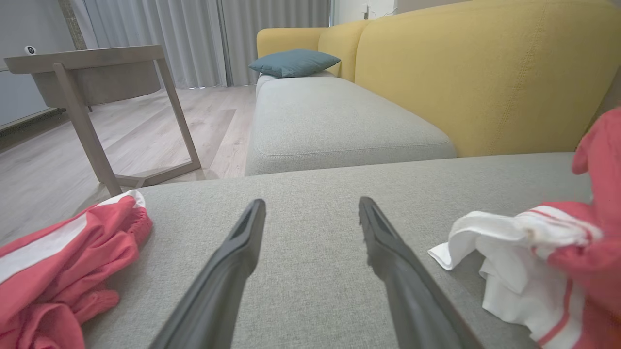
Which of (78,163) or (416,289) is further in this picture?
(78,163)

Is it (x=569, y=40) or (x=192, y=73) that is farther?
(x=192, y=73)

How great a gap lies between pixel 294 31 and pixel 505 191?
2781 millimetres

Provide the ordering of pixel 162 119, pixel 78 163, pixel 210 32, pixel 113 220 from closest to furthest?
pixel 113 220, pixel 78 163, pixel 162 119, pixel 210 32

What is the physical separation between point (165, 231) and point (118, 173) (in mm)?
1228

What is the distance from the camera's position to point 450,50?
685 mm

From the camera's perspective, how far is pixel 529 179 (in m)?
0.36

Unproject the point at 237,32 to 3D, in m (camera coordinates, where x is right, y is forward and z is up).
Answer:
(-0.971, 3.122, 2.047)

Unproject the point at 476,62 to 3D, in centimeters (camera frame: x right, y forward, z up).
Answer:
(43.1, 59.7, 31.7)

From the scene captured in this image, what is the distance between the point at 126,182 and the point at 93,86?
0.49 meters

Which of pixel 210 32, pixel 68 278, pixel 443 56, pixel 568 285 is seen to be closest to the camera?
pixel 568 285

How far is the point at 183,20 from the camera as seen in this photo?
2960mm

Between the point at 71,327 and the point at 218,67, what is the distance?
3.75m

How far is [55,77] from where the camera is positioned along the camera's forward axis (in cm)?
63.7

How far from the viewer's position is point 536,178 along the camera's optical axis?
1.178 feet

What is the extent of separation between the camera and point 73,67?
629 mm

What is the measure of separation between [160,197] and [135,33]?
12.569 ft

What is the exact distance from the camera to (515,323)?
0.17 meters

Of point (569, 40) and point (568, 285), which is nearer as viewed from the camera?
point (568, 285)

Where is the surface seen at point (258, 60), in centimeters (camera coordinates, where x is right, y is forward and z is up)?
(-37.4, 170.2, 90.3)

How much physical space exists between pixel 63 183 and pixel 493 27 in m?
1.79

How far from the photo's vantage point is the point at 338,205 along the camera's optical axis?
30.9 centimetres

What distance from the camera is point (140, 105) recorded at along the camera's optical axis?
2492 millimetres
